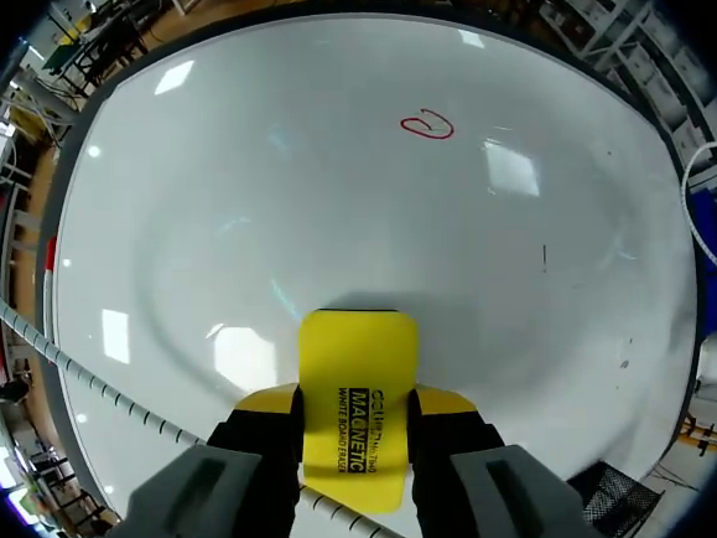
Operator: Using depth, how far is the eraser at [357, 399] from the surface at [291, 65]? No need to be exact. Tell me briefly.
Robot: Straight-line distance, the eraser at [357, 399] to the surface at [291, 65]: 22cm.
Operator: Measure how far the surface at [191, 149] and the surface at [427, 371] are from each other. No need to be exact. Answer in a sentence.
Robot: Between the surface at [191, 149] and the surface at [427, 371], the distance is 21cm.
Operator: Next: the surface at [427, 371] or the eraser at [357, 399], which is closer to the camera? Answer in a sentence.
Robot: In the depth comparison of the surface at [427, 371] and the eraser at [357, 399], the closer one is the eraser at [357, 399].
Operator: how far between the surface at [415, 365] and the surface at [494, 334]
No need to be exact. Answer in a sentence.
Robot: Going straight from the surface at [415, 365] to the surface at [494, 334] covers 6cm.
Operator: distance camera the surface at [473, 206]
No need to be exact. Answer in a sentence.
Robot: From where the picture was taken, the surface at [473, 206] is about 14cm away.
Operator: Camera distance of the surface at [415, 365]? No need to be exact. Answer in a sentence.
Robot: The depth of the surface at [415, 365] is 9cm.
